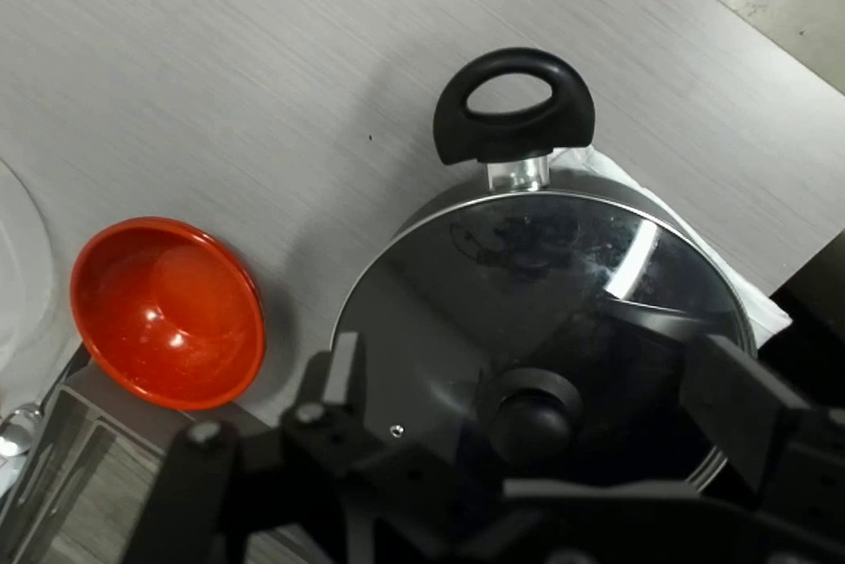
<question>The loop handle seen at (511, 137) — how wide is it in reality? Round it.</question>
<answer>5 cm</answer>
<question>How long is the loop handle seen at (511, 137), measured along its longest visible side? Round it.</question>
<answer>8 cm</answer>
<question>Quick one: the knob seen at (532, 415) or the red bowl seen at (168, 311), which is farther out from the camera?</question>
<answer>The red bowl</answer>
